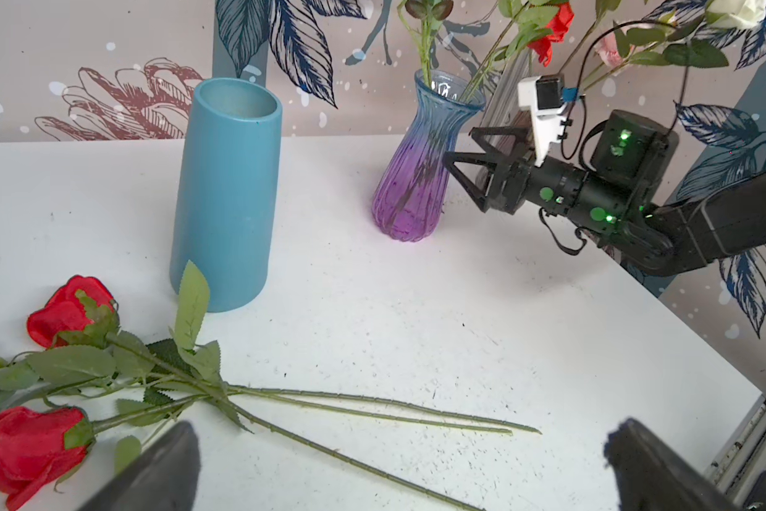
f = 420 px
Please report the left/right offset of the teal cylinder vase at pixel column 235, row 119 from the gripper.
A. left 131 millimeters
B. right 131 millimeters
A
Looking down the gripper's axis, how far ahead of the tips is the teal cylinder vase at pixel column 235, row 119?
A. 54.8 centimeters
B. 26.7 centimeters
B
